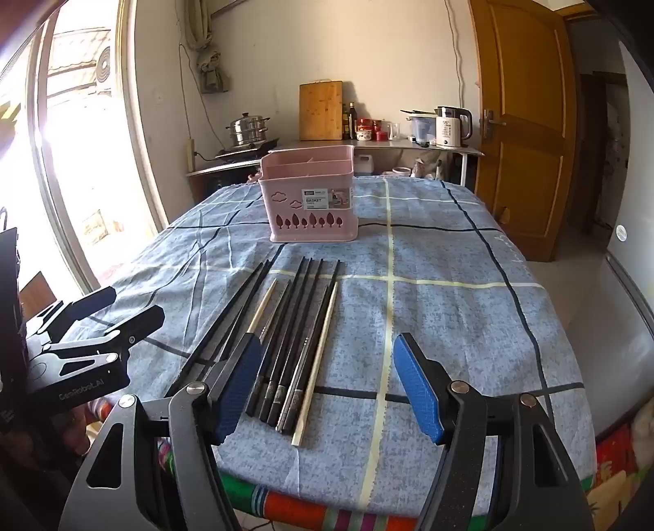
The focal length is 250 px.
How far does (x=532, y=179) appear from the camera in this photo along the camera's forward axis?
3.594 feet

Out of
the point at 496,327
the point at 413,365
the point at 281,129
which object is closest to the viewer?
the point at 413,365

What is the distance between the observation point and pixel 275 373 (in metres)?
0.212

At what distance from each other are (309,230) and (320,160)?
13.1 centimetres

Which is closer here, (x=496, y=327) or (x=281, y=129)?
(x=496, y=327)

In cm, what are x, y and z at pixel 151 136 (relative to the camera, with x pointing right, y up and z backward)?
(-105.5, 84.0, -108.5)

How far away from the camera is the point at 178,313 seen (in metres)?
0.289

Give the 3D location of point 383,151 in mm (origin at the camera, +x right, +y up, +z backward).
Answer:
(398, 848, -1559)

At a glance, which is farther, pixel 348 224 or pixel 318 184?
pixel 348 224

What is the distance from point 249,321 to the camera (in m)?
0.271

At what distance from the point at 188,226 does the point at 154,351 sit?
0.378 m

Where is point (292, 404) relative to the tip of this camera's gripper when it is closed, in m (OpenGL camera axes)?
(-0.028, -0.070, -0.055)

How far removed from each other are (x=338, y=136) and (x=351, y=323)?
1591 millimetres

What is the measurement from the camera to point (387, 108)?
4.569 feet

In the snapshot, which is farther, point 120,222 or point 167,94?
point 120,222

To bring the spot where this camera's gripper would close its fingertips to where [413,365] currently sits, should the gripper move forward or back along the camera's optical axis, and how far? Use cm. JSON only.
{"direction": "back", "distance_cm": 4.0}

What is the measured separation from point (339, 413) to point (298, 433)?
0.037 metres

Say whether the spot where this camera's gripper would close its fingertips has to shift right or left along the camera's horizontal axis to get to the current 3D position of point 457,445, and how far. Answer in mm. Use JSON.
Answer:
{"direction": "right", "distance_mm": 33}

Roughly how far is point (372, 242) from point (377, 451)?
0.978ft

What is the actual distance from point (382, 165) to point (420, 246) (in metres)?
1.479

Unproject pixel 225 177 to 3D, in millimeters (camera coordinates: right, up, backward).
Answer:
(-692, 672, -1558)

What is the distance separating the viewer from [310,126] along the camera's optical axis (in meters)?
1.522

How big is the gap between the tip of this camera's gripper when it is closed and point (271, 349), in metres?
0.127

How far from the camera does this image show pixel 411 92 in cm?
128.5

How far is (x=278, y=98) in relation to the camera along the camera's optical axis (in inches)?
58.37

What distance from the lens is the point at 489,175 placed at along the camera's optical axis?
1.183m

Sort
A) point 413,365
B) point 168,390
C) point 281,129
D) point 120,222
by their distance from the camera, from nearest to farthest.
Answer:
point 413,365, point 168,390, point 281,129, point 120,222
